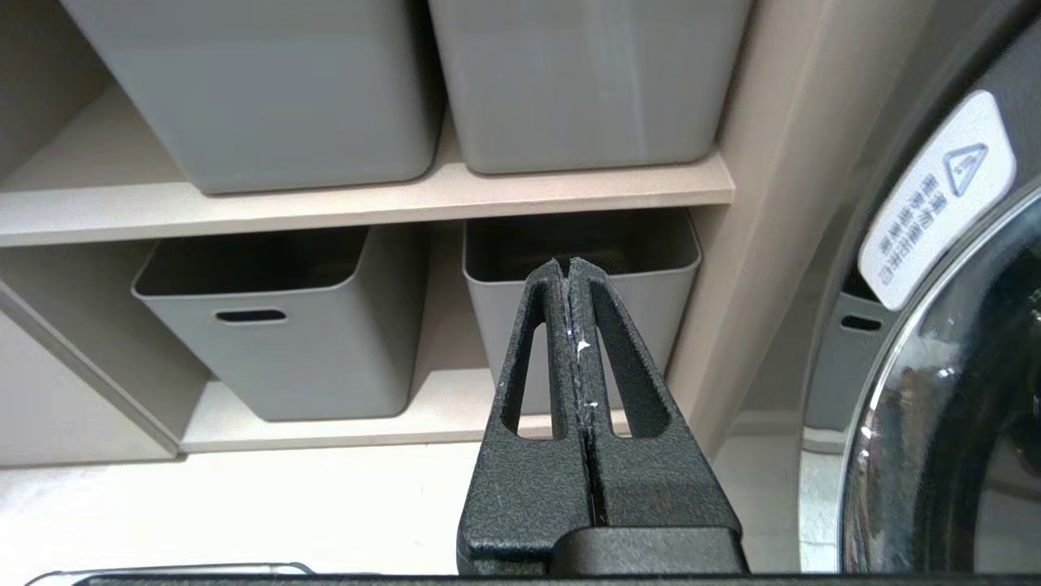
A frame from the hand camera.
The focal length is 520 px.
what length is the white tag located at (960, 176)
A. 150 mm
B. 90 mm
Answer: B.
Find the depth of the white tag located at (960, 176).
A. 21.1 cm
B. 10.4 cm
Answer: A.
